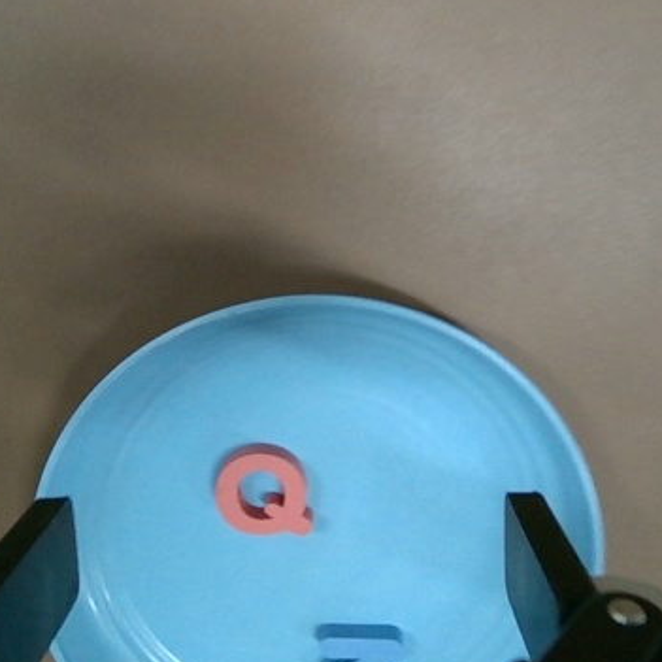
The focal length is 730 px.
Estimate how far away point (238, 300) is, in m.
0.257
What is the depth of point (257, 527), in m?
0.261
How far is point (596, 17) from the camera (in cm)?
24.2
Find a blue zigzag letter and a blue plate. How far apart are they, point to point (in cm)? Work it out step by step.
Blue zigzag letter: pixel (364, 657), depth: about 27.1 cm
Blue plate: pixel (355, 387), depth: about 25.8 cm
Offset across the image: about 10.4 cm
Depth offset = 27.1 - 25.8 = 1.3 cm
Total distance = sqrt(offset across the image^2 + depth offset^2) = sqrt(10.4^2 + 1.3^2) = 10.5 cm
